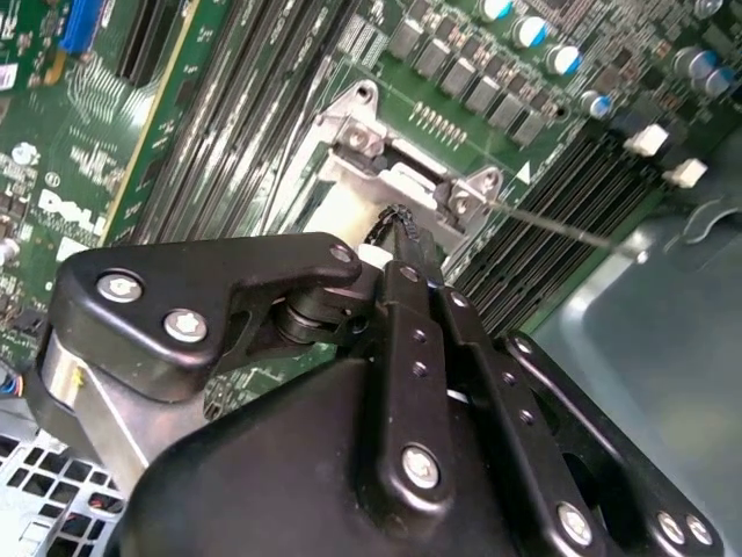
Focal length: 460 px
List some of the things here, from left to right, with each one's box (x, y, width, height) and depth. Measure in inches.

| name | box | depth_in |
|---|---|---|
| green circuit board | [0, 0, 742, 399] | 6.5 |
| perforated metal grille | [0, 402, 125, 155] | 9.4 |
| black memory slot | [116, 0, 64, 87] | 5.5 |
| metal lever rod | [457, 180, 191, 85] | 7.2 |
| silver cylindrical capacitor | [512, 16, 35, 33] | 5.6 |
| silver cylindrical capacitor | [546, 45, 36, 30] | 5.7 |
| silver cylindrical capacitor | [581, 91, 31, 29] | 6.0 |
| white plastic connector | [624, 124, 45, 33] | 5.8 |
| white plastic connector | [663, 158, 45, 31] | 6.1 |
| silver cylindrical capacitor | [674, 46, 42, 34] | 5.8 |
| silver cylindrical capacitor | [693, 67, 42, 32] | 5.9 |

